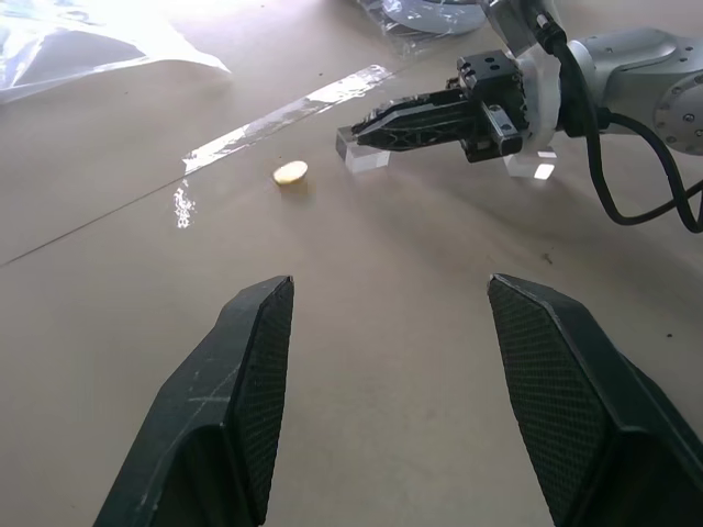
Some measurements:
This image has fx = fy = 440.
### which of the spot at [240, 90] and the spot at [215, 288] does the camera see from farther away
The spot at [240, 90].

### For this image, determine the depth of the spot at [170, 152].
29.7 cm.

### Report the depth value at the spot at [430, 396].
21.0 cm.

